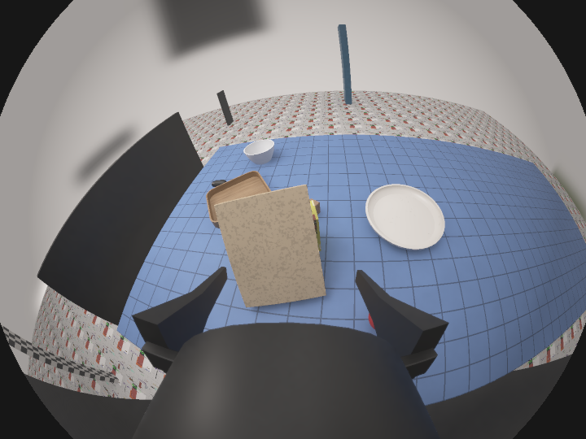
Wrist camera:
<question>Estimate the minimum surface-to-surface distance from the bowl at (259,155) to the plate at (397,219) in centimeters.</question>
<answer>29 cm</answer>
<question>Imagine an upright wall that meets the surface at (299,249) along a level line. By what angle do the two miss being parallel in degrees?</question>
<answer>37 deg</answer>
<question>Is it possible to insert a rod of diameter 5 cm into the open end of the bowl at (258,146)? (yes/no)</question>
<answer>yes</answer>
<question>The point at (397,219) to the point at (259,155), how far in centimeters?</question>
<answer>37 cm</answer>
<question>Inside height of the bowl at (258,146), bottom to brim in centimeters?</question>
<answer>4 cm</answer>
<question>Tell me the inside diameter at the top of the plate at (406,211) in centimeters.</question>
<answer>16 cm</answer>
